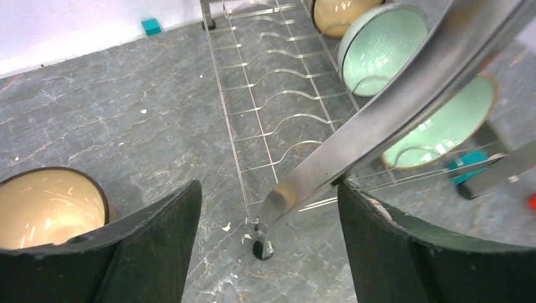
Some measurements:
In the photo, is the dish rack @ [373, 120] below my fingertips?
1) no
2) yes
1
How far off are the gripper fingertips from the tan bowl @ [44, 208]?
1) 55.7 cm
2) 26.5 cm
2
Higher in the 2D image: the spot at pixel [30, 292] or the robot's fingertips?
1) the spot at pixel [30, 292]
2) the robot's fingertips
2
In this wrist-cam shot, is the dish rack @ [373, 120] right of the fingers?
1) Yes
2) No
1
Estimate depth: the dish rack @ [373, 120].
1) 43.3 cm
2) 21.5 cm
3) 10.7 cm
3
